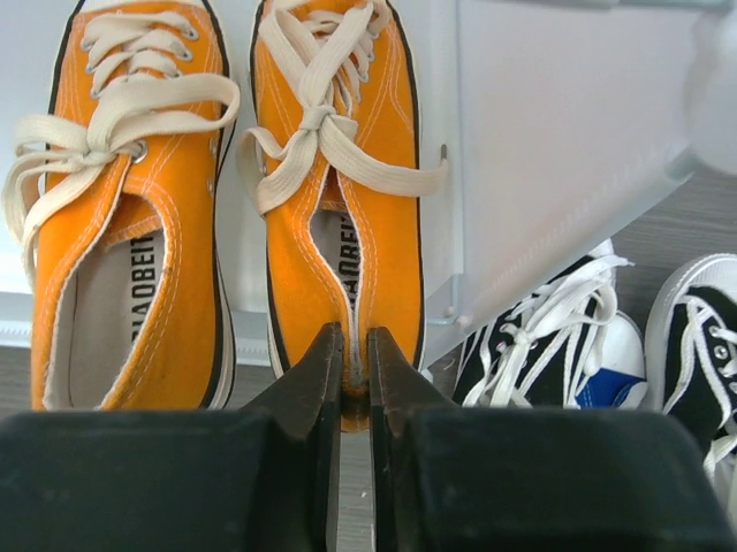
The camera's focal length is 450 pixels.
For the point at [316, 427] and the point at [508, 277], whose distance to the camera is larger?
the point at [508, 277]

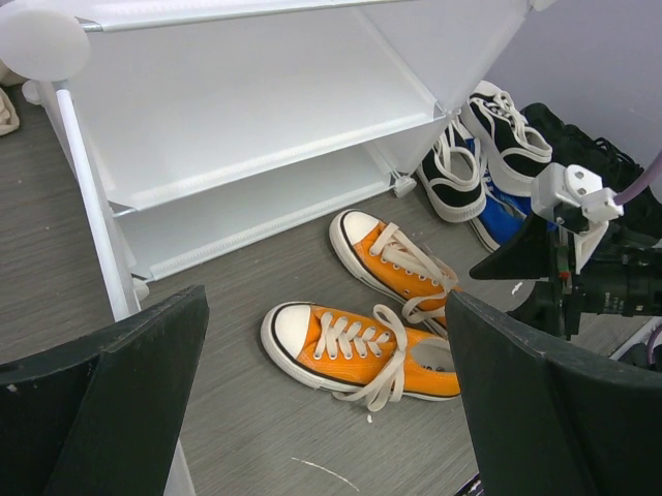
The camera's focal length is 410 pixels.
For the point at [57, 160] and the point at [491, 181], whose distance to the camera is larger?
the point at [491, 181]

